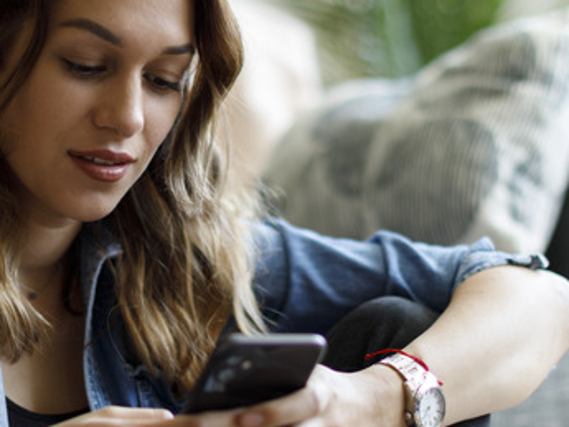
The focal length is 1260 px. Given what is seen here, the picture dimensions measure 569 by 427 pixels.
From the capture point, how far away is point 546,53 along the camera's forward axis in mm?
1737

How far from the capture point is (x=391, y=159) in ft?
5.69

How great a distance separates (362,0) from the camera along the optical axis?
315 centimetres

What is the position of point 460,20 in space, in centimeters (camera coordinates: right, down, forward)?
(42, -46, 305)

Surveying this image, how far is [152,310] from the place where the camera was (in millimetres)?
1119

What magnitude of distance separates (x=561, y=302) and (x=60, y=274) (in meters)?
0.46

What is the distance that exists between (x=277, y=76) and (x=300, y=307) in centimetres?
132

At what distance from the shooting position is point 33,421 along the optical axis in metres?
1.02

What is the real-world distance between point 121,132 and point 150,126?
36mm

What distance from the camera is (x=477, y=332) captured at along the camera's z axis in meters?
1.05

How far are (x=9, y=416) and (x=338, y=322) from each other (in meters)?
0.32

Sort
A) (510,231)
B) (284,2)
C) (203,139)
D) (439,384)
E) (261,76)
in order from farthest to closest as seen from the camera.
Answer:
1. (284,2)
2. (261,76)
3. (510,231)
4. (203,139)
5. (439,384)

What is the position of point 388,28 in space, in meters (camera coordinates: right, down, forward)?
(0.25, -0.44, 3.06)

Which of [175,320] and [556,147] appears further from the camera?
[556,147]

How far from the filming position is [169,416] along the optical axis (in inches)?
27.8

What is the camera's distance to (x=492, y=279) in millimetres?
1143

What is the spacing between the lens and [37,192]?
100 centimetres

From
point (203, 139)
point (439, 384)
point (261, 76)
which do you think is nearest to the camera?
point (439, 384)

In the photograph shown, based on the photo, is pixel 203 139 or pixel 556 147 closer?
pixel 203 139

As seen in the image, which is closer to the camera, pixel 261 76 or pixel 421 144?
pixel 421 144

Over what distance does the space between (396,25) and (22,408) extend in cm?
220

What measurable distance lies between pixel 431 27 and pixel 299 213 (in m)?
1.33

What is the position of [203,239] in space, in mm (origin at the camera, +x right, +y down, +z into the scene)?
(-73, 24, 1139)
